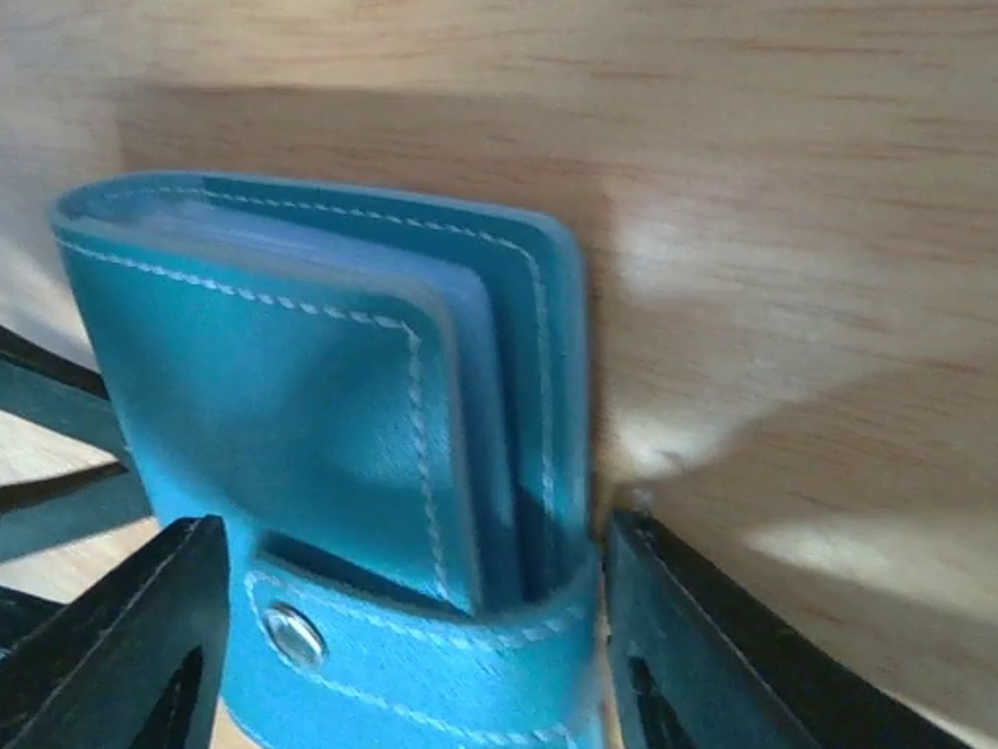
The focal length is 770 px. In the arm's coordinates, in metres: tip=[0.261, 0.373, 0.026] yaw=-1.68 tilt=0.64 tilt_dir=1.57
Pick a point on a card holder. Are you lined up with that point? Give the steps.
Card holder: pixel (346, 367)
Going straight down, the gripper lands at: (417, 555)
Gap right in the picture ≈ -0.004 m
Gap up in the picture ≈ 0.030 m
Picture right, in the arm's axes = (cos(yaw), sin(yaw)) = (cos(-1.68), sin(-1.68)) = (-0.109, -0.994)
Picture up, in the arm's axes = (-sin(yaw), cos(yaw)) = (0.994, -0.109)
Move = gap right · picture right + gap up · picture up = -0.004 · (-0.109, -0.994) + 0.030 · (0.994, -0.109) = (0.030, 0.001) m
New position = tip + move = (0.261, 0.373) + (0.030, 0.001) = (0.291, 0.374) m
Length of the move = √(0.030² + 0.001²) = 0.030 m
Lined up (within 0.02 m)? 0.030 ≥ 0.02, so no
